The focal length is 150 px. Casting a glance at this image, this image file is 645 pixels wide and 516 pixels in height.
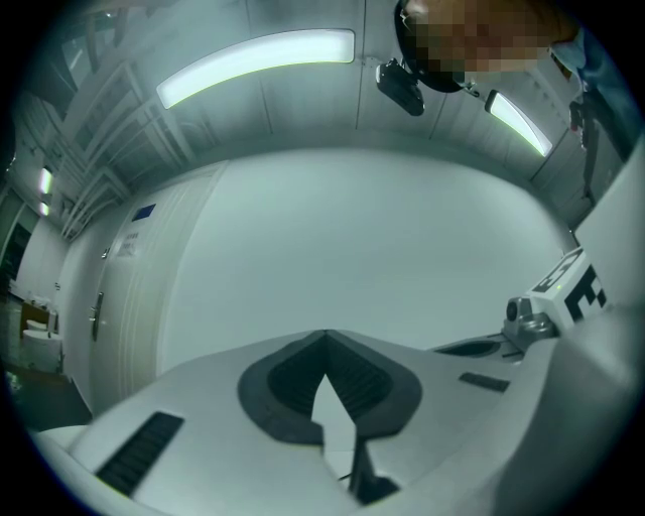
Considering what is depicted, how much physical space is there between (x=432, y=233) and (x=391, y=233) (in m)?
0.193

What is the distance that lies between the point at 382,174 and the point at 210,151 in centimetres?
132.1

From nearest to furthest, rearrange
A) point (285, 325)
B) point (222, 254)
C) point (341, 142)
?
point (285, 325)
point (222, 254)
point (341, 142)

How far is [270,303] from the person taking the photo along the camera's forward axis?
0.437 meters

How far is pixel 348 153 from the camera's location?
794 millimetres

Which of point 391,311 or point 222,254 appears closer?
point 391,311

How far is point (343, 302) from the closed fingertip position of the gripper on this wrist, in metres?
0.340

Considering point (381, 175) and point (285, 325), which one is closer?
point (285, 325)

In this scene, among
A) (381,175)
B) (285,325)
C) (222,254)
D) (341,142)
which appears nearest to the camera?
(285,325)

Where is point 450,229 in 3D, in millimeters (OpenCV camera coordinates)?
(565, -124, 555)

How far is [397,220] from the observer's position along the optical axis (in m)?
0.569

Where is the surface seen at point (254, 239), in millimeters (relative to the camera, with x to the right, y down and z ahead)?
(-257, -66, 535)

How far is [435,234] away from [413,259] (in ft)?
0.601

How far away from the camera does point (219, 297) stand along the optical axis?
17.30 inches

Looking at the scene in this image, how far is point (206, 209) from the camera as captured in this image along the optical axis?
24.19 inches

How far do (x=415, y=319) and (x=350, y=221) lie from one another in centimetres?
40.8

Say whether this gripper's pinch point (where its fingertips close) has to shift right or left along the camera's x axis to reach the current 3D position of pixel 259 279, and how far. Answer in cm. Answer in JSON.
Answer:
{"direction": "left", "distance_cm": 21.6}

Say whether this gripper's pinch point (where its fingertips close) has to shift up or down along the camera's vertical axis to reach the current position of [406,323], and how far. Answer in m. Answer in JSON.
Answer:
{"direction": "down", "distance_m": 0.145}

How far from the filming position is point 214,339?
15.02 inches

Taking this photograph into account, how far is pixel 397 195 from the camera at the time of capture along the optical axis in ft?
2.087

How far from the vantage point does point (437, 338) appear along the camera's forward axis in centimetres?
37.4

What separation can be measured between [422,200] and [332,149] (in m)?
0.601

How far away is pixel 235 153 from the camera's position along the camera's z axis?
0.851 m

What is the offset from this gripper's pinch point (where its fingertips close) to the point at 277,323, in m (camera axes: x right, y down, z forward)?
(-0.142, 0.139, 0.303)

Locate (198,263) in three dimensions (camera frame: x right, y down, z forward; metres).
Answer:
(-0.485, 0.025, 0.490)

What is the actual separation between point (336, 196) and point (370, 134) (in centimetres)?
78.9
